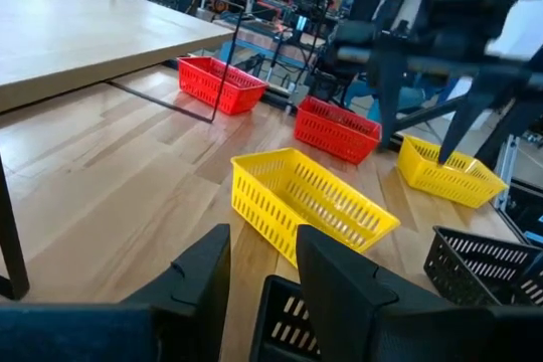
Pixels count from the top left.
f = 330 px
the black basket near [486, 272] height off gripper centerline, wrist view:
0.172 m down
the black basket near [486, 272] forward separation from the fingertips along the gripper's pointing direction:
0.227 m
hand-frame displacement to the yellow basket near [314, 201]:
0.077 m to the right, then 0.096 m down, then 0.260 m forward
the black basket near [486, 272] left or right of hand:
right
